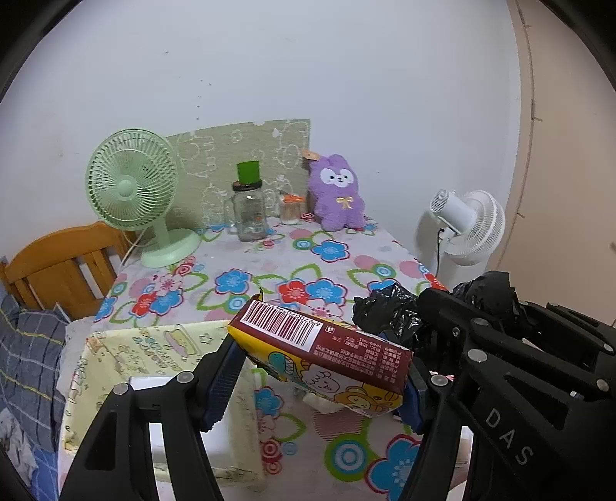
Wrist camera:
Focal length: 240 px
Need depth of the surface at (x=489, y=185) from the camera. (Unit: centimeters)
84.5 cm

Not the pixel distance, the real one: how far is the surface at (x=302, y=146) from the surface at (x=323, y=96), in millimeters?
162 mm

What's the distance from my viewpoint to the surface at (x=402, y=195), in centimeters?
76.6 cm

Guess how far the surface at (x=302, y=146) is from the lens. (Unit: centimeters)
59.8 cm

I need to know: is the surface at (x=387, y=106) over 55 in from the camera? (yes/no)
no

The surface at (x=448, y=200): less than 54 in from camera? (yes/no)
yes

